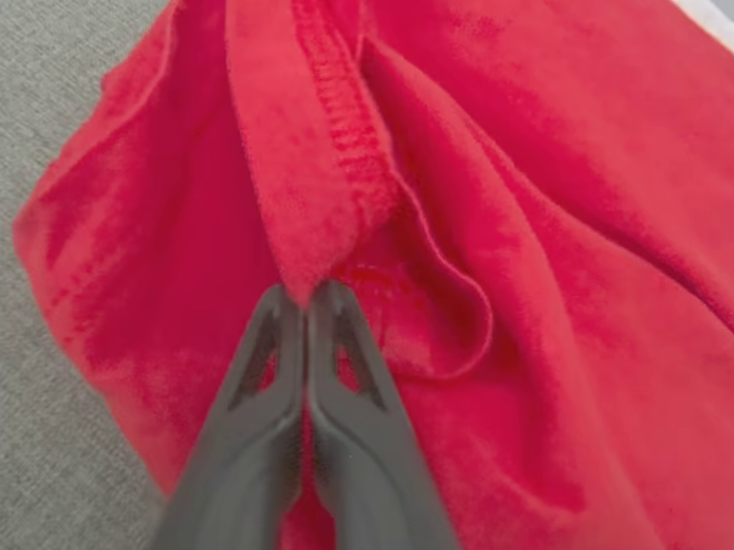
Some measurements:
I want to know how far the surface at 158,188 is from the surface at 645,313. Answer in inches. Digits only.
3.5
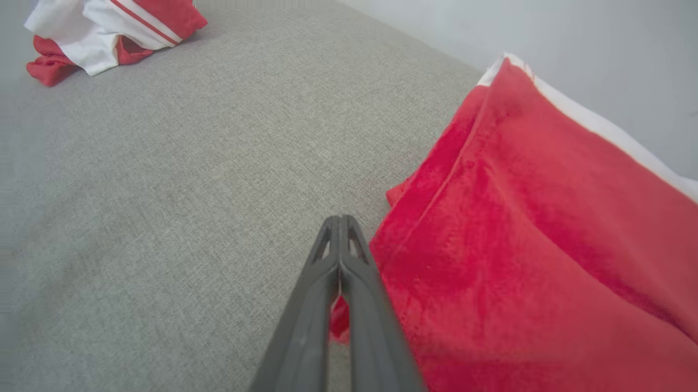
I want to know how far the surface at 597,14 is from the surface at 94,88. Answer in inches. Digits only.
20.8
